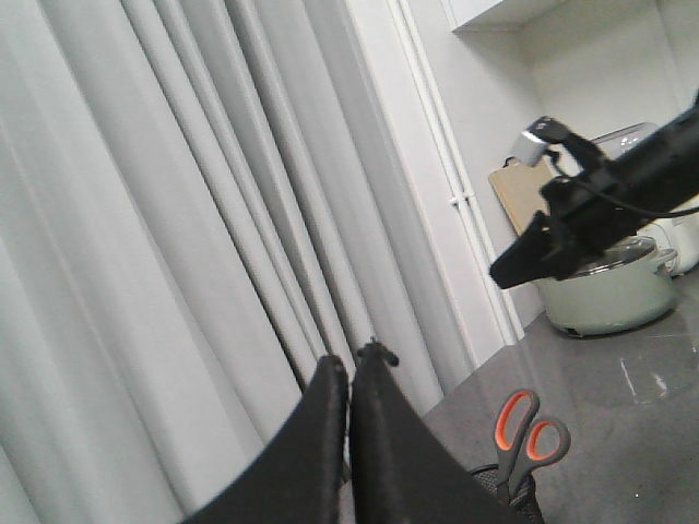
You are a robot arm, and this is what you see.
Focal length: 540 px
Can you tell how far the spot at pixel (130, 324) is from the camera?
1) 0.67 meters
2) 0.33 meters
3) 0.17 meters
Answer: 1)
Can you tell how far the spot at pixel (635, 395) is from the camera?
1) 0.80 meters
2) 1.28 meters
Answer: 1)
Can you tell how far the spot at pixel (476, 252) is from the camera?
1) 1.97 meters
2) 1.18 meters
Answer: 2)
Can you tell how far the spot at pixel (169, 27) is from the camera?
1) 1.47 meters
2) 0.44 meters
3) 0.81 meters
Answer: 3)
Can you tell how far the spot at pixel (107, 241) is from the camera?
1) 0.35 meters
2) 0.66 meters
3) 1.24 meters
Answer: 2)
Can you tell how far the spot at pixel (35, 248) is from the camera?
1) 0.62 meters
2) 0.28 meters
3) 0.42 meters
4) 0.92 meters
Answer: 1)
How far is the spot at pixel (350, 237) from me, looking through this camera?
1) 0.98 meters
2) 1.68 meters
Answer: 1)
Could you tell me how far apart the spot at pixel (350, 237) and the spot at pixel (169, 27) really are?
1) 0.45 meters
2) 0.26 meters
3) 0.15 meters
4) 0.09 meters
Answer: 1)
